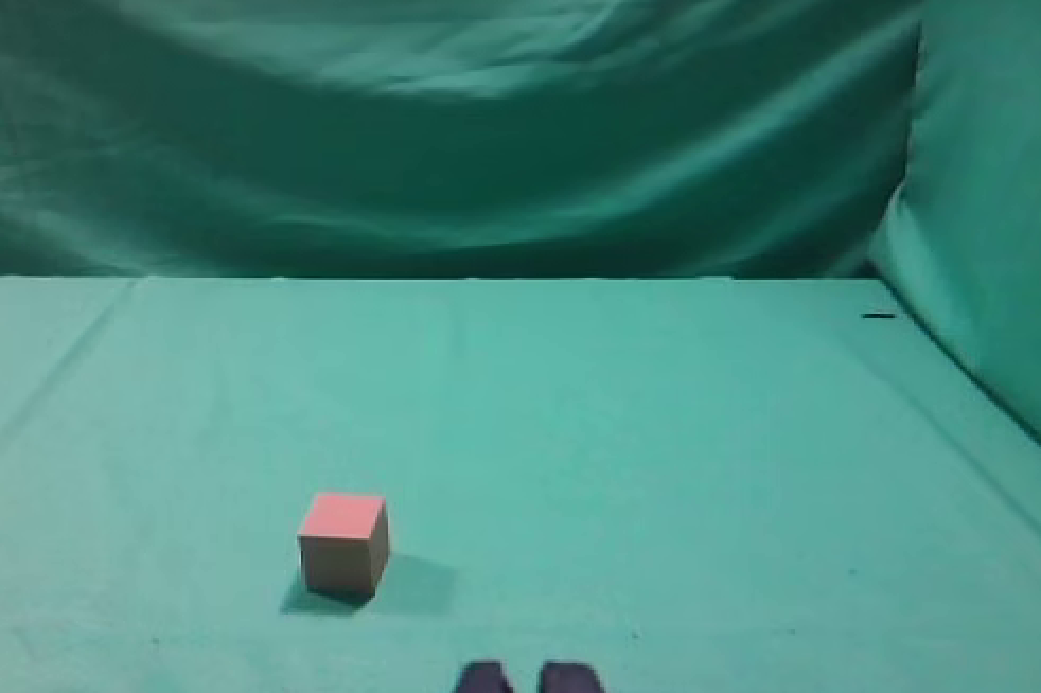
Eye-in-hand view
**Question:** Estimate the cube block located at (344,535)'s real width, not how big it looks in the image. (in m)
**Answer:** about 0.040 m

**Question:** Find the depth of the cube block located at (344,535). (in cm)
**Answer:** about 44.2 cm

